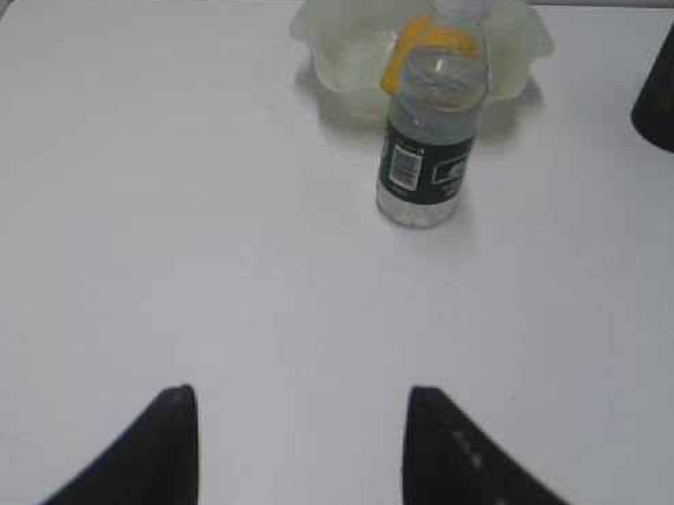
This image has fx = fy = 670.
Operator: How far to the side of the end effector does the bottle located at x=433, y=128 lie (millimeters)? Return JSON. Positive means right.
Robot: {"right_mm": 87}
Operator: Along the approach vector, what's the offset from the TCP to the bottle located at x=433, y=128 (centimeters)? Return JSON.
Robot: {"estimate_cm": 31.6}
